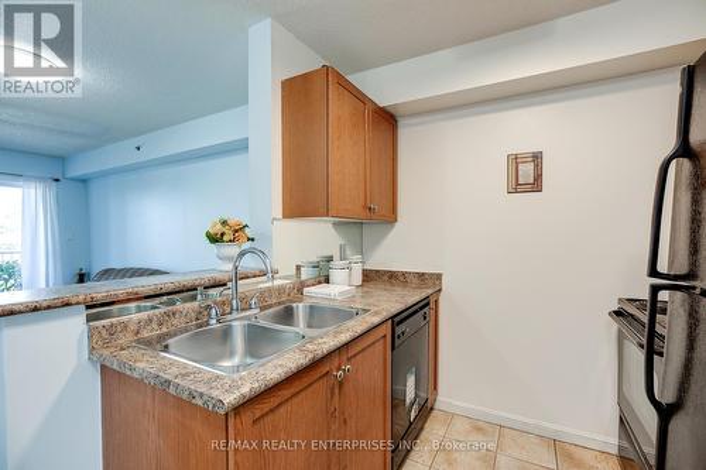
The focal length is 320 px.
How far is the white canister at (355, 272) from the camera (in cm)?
227.6
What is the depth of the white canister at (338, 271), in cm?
211.7
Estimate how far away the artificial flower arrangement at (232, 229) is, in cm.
168.7
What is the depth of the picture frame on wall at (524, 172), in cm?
201.6
